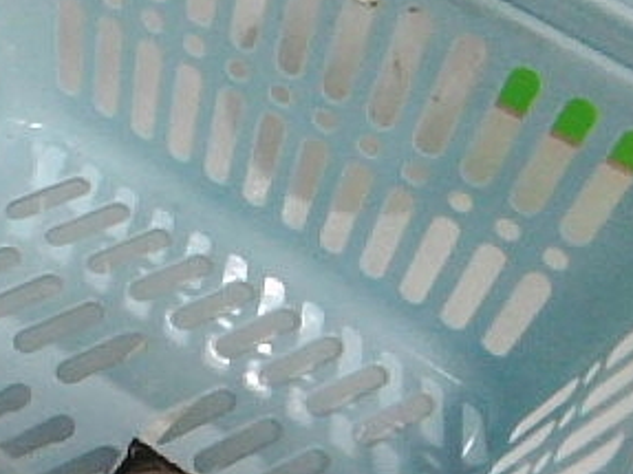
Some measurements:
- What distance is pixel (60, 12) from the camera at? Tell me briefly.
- Approximately 17.0 inches.
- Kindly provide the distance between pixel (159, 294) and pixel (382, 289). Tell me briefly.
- Around 3.6 inches, point to point.
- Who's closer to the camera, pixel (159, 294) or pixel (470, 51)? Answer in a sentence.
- The closer one is pixel (470, 51).
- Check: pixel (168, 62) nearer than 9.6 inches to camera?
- no
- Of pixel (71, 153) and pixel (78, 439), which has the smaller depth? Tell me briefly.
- Pixel (78, 439).
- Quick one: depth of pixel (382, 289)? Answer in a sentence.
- That's 17.4 inches.
